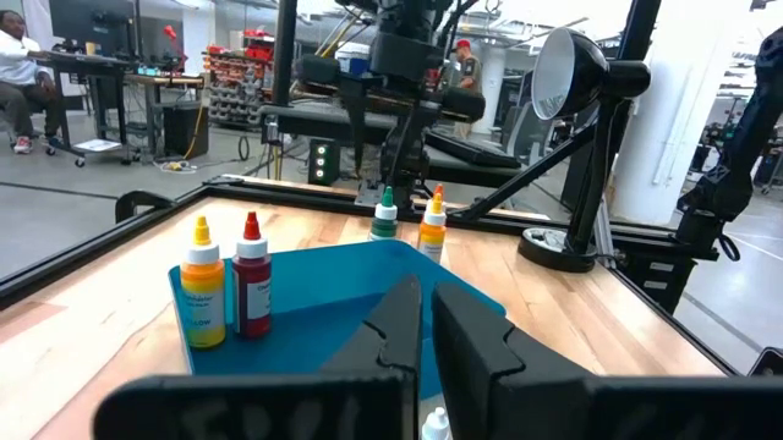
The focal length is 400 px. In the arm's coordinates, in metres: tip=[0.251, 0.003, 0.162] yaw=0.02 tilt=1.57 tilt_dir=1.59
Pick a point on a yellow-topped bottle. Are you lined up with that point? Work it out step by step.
Yellow-topped bottle: at (203, 297)
Going straight down, the gripper lands: below the picture
Gap right in the picture ≈ -0.163 m
Gap up in the picture ≈ 0.207 m
Picture right, in the arm's axes = (cos(yaw), sin(yaw)) = (cos(0.02), sin(0.02)) = (1.000, 0.020)
Picture up, in the arm's axes = (-sin(yaw), cos(yaw)) = (-0.020, 1.000)
Move = gap right × picture right + gap up × picture up = -0.163 × (1.000, 0.020) + 0.207 × (-0.020, 1.000) = (-0.167, 0.204) m
Goal = tip + move = (0.251, 0.003) + (-0.167, 0.204) = (0.084, 0.207) m
Length of the move = √((-0.167)² + 0.204²) = 0.264 m
Lined up (within 0.02 m)? 0.264 ≥ 0.02, so no
